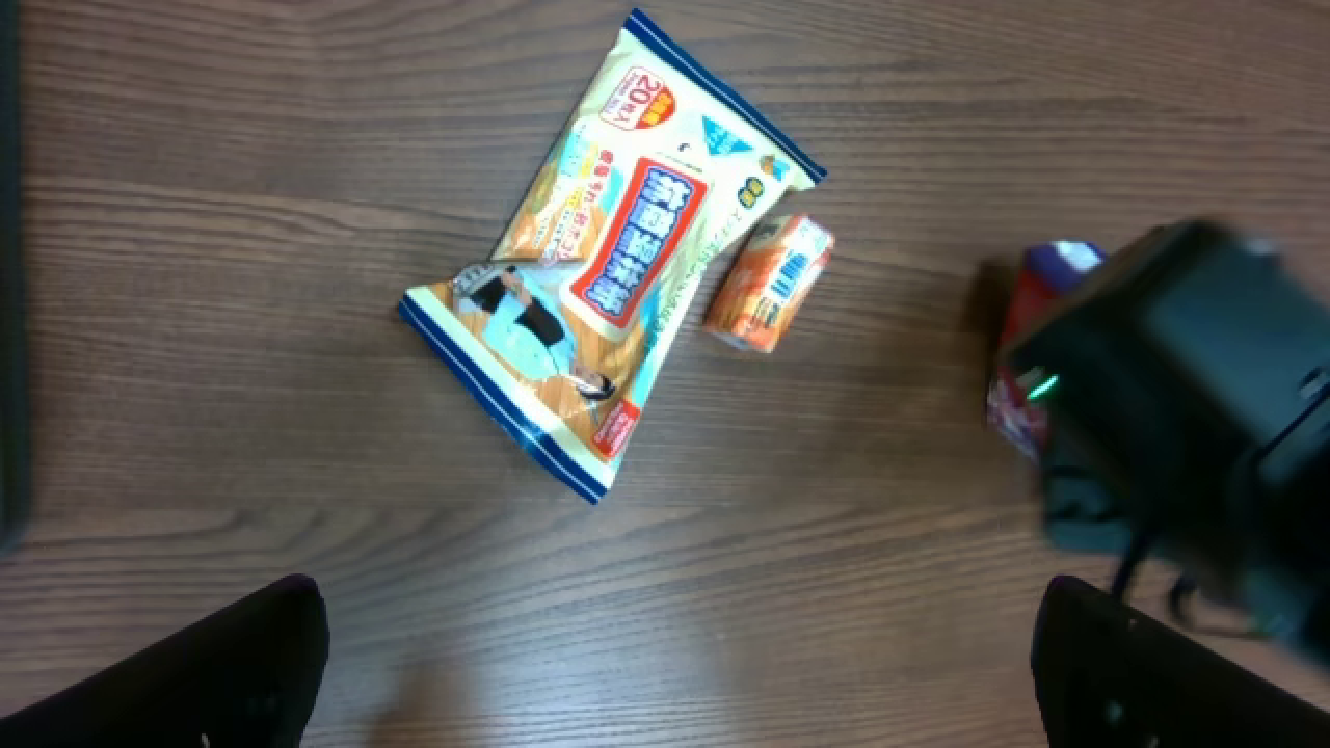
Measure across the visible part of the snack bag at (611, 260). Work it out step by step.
Actual span ≈ 21.9 cm
Edge pixels: (490, 412), (742, 99)
Apparent span = √((742 − 490)² + (412 − 99)²) = 402 px
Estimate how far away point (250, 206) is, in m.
0.337
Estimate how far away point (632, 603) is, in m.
0.401
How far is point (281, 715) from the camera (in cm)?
8.7
